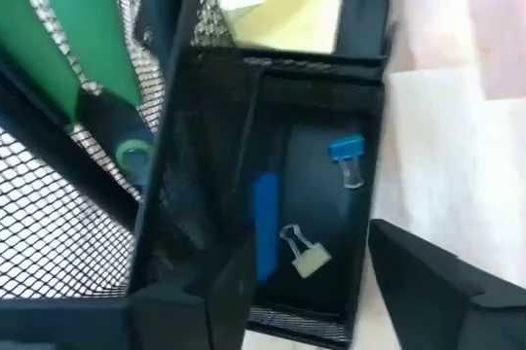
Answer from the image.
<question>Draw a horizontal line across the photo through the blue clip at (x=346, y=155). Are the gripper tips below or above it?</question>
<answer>below</answer>
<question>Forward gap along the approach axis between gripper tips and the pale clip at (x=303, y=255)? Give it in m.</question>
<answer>0.032 m</answer>
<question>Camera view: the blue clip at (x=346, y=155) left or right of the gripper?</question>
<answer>right</answer>
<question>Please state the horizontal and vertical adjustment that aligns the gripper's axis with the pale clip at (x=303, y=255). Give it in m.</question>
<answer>left by 0.002 m, down by 0.030 m</answer>
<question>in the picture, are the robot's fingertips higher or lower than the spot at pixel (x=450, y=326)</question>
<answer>higher</answer>
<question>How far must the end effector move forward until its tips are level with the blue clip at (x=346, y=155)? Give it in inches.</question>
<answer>2.0 in</answer>
